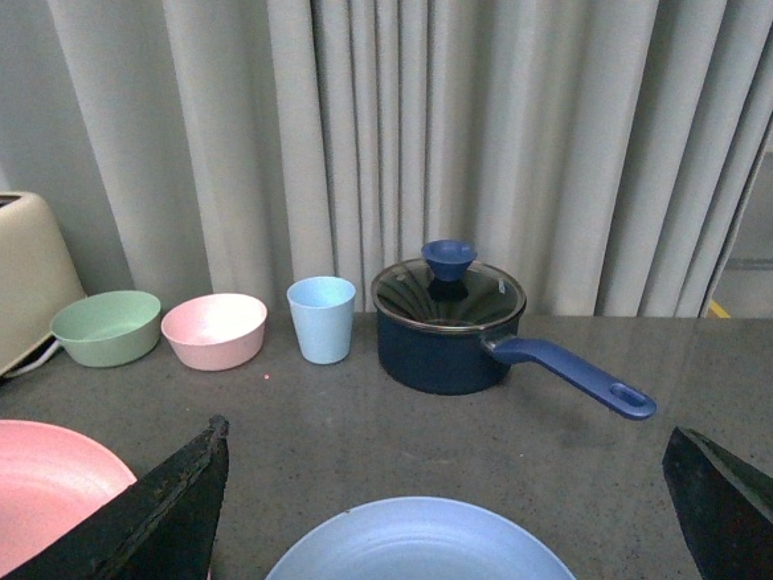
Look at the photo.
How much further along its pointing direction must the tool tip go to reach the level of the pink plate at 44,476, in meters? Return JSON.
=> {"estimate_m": 0.213}
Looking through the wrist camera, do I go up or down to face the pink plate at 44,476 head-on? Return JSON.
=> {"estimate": "down"}
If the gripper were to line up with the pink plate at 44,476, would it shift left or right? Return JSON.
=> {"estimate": "left"}
